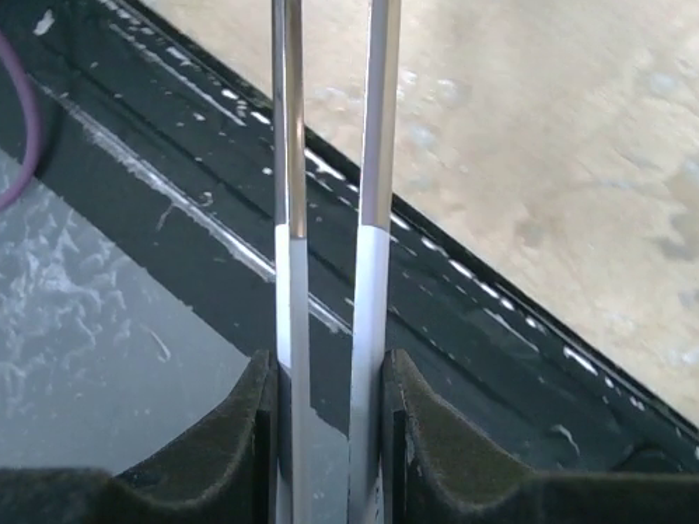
### depth from camera for the spot at pixel (x=30, y=216)
I need it in cm. Return JSON.
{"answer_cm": 35.7}

### How far away from the viewer does the spot at pixel (x=30, y=437) sit, in cm? Return JSON.
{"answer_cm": 38.7}

### Compute the norm of the vector from the spot at pixel (x=271, y=506) to the spot at pixel (x=325, y=254). I need it in cm. Return JSON.
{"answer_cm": 21.4}

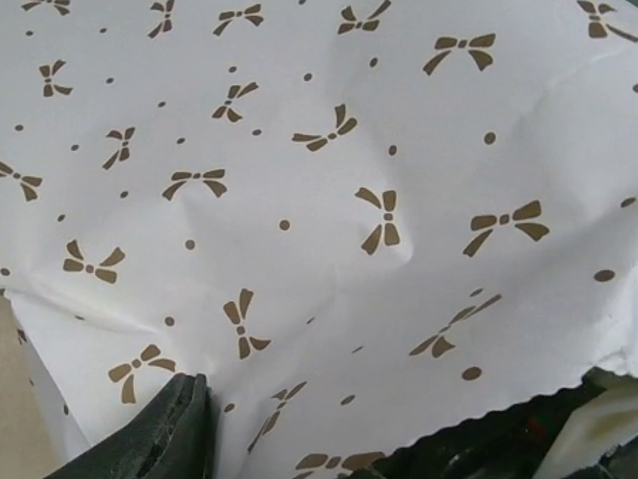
### depth from camera for the spot at pixel (x=611, y=182)
I need it in cm. Return JSON.
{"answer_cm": 11.3}

### How far away from the viewer does the spot at pixel (x=371, y=256) sit, in cm? Return JSON.
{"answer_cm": 13.3}

### Compute the norm of the vector from the spot at pixel (x=137, y=287) to the spot at pixel (x=371, y=256). I need it in cm. Return JSON.
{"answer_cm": 6.3}

